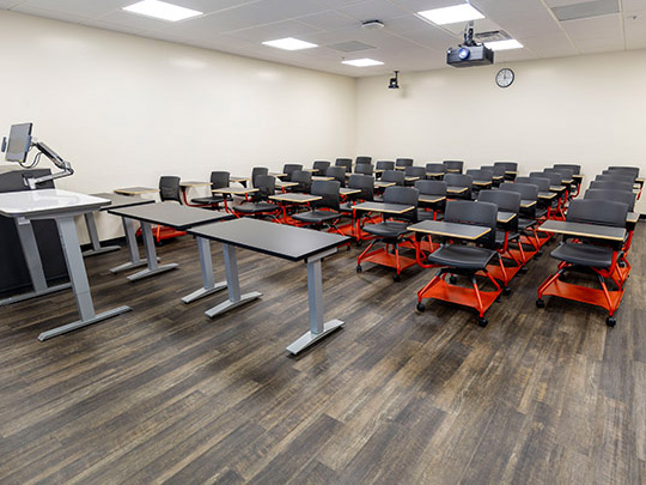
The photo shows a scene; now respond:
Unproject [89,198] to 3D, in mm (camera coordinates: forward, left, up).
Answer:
(3558, 2082, 399)

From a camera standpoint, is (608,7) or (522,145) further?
(522,145)

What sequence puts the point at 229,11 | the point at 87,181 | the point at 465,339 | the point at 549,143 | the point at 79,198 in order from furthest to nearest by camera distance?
the point at 549,143 > the point at 87,181 > the point at 229,11 > the point at 79,198 > the point at 465,339

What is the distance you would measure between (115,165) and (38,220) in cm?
187

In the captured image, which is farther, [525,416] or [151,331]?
[151,331]

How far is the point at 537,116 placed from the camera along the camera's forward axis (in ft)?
24.4

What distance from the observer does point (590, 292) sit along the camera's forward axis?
344 centimetres

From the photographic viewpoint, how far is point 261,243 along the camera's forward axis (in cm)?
267

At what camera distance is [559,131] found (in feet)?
23.7

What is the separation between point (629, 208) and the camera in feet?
12.6

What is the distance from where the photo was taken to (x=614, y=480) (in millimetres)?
1634

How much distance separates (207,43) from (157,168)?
2168 mm

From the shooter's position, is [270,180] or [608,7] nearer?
[608,7]

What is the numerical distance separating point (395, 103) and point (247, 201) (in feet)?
16.5

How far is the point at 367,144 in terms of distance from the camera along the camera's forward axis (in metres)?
10.2

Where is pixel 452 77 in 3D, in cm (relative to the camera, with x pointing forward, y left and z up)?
(834, -301, 380)

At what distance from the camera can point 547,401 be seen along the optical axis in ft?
7.04

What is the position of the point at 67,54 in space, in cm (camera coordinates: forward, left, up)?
(515, 328, 244)

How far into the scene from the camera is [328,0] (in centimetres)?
408

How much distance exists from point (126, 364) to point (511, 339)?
9.49ft

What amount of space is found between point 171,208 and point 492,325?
3.25 meters

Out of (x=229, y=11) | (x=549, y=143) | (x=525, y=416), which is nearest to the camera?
(x=525, y=416)

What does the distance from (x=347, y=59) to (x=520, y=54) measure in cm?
327
